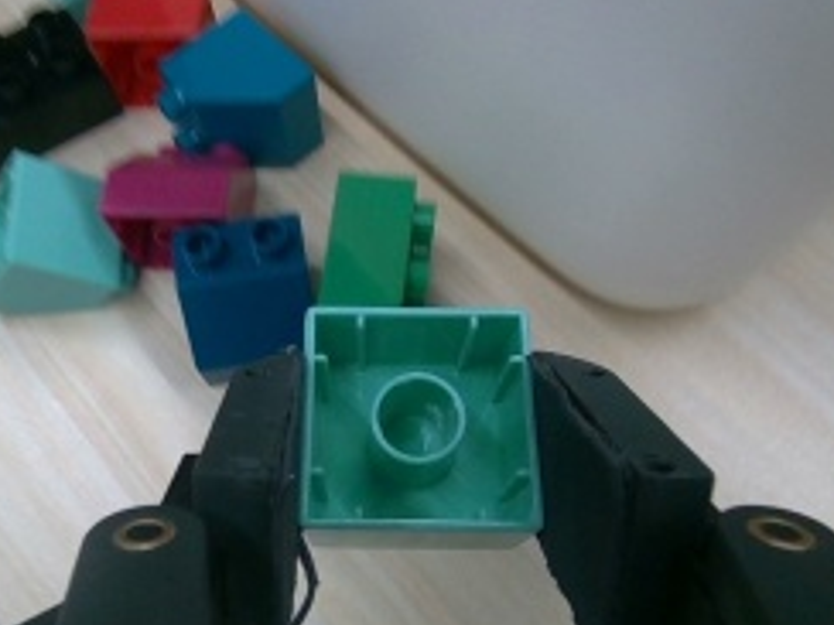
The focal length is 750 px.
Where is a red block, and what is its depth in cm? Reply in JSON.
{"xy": [148, 32], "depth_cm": 20.0}
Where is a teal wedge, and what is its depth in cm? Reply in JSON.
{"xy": [42, 237], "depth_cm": 18.5}
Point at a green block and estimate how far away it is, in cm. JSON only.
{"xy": [418, 425], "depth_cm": 10.0}
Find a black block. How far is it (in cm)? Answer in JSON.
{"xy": [35, 83], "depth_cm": 21.1}
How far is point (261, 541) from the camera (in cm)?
7.3
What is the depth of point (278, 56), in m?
0.20
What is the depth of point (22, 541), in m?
0.19
